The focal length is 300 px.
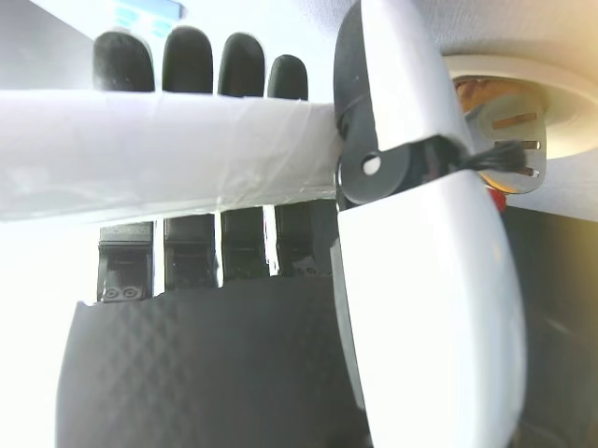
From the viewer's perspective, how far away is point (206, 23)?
0.461 feet

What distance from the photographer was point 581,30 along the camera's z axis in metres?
0.10

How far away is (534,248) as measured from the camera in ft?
1.56

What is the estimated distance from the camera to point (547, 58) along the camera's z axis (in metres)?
0.12

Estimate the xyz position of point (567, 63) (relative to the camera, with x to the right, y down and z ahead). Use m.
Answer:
(0.109, -0.073, 0.114)

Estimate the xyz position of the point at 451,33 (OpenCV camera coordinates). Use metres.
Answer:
(0.061, -0.084, 0.115)

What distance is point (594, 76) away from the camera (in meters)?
0.12

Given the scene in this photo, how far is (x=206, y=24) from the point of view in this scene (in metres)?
0.14

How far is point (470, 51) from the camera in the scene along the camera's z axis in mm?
124

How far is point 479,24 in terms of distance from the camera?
0.351 ft

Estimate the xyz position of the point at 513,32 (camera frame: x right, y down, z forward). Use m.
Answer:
(0.080, -0.079, 0.106)

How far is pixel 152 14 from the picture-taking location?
0.423 ft
